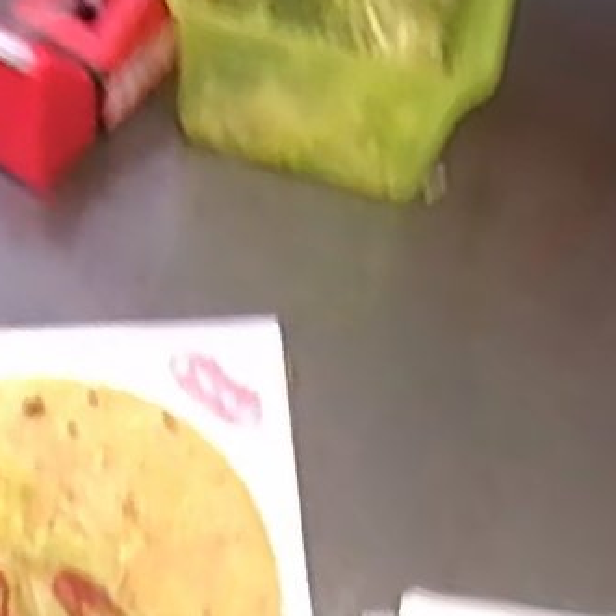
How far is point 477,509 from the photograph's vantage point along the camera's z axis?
55.2 cm

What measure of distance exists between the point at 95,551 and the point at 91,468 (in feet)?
0.140

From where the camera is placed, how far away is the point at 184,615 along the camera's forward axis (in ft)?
1.618

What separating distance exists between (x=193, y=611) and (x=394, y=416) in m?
0.135

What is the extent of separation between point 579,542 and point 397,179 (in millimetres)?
200

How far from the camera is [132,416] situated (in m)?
0.539

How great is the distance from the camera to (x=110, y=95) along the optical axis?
0.613 m

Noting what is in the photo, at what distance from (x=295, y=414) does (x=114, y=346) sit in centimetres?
9.2

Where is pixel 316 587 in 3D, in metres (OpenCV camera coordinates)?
(0.004, 0.120, 0.511)

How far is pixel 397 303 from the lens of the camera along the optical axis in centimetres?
59.5

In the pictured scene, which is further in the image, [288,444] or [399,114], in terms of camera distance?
[399,114]

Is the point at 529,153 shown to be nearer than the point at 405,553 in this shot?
No

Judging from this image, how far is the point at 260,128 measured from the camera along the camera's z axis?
0.617 m

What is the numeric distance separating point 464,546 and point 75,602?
0.178m

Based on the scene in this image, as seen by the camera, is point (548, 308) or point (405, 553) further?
point (548, 308)

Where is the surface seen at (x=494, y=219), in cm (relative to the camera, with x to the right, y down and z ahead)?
(9.4, -4.4, 62.9)

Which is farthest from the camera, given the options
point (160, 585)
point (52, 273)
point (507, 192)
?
point (507, 192)

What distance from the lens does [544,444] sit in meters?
0.575

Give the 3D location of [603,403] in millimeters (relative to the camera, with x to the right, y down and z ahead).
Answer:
(140, 46, 587)

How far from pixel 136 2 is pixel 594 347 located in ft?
0.920

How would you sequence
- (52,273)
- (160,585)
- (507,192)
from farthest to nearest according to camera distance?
(507,192) > (52,273) > (160,585)

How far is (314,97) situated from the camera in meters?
0.625

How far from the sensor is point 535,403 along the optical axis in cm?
58.4
